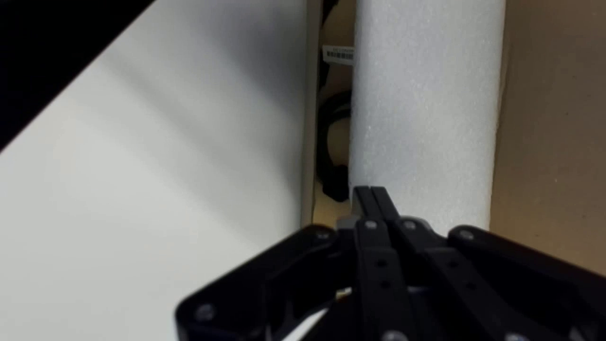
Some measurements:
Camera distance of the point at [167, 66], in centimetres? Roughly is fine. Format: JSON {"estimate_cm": 24}
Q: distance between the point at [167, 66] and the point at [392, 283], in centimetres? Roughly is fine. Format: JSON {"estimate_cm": 22}
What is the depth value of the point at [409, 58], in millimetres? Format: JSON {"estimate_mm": 174}
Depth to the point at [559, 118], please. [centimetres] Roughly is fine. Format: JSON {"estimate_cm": 22}
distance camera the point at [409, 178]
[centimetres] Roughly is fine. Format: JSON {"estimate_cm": 18}
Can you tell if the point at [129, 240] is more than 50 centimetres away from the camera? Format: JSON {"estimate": false}
